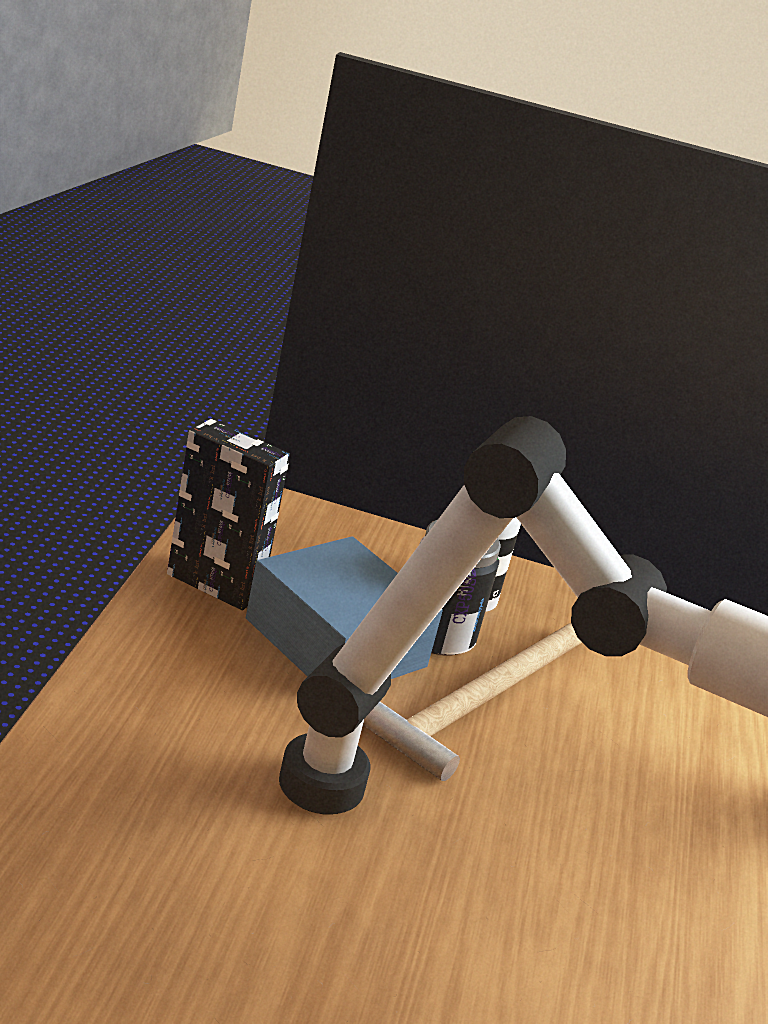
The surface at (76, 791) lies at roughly 1.19 meters from the camera.
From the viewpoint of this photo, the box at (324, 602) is 1.38 meters away.
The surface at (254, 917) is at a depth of 1.11 meters.
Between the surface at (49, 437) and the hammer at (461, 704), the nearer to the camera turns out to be the hammer at (461, 704).
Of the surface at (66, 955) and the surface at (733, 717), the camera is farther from the surface at (733, 717).
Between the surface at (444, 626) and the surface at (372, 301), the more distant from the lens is the surface at (372, 301).
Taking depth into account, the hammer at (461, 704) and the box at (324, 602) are 0.16 meters apart.
